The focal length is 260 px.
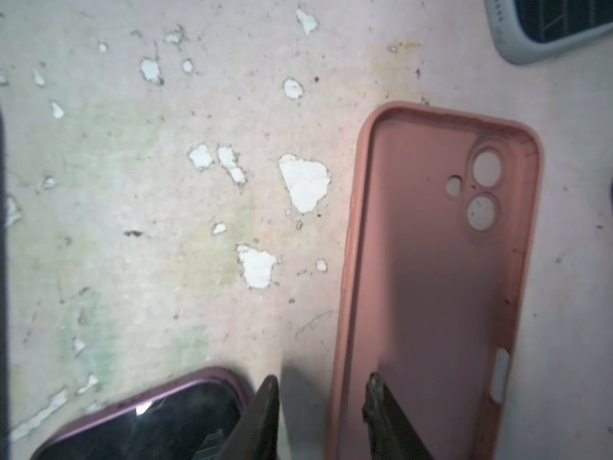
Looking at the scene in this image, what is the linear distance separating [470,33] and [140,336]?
169 mm

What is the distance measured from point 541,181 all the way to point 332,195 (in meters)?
0.093

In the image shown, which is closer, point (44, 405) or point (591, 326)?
point (44, 405)

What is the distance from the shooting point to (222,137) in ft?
0.315

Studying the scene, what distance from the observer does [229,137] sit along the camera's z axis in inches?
3.79

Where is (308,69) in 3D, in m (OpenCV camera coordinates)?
(0.001, -0.055, 0.098)

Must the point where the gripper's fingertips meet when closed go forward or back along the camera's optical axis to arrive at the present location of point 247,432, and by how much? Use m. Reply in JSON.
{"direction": "back", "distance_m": 0.025}

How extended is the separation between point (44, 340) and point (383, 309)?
0.124 m

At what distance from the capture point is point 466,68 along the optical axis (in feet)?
0.346

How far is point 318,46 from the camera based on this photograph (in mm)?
98

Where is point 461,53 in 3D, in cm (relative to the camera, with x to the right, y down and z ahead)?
(6.3, -6.7, 10.5)

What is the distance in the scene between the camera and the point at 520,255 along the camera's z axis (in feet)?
0.365

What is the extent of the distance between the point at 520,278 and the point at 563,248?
1.09 inches

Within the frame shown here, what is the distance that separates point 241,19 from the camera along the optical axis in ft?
0.312

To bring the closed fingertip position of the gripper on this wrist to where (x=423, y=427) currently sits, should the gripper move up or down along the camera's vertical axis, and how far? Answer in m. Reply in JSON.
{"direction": "down", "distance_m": 0.029}

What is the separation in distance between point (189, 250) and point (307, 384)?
68 millimetres

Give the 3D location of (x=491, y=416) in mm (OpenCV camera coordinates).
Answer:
(85, 80, 112)

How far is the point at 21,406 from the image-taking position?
92mm

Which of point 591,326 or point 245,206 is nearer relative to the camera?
point 245,206

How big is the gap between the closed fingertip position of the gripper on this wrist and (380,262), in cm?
5.1

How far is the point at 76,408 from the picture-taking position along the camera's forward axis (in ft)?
0.310

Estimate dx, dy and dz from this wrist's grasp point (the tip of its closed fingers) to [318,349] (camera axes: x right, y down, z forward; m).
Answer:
(0.002, -0.008, 0.012)

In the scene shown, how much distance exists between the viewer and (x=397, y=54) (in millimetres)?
102
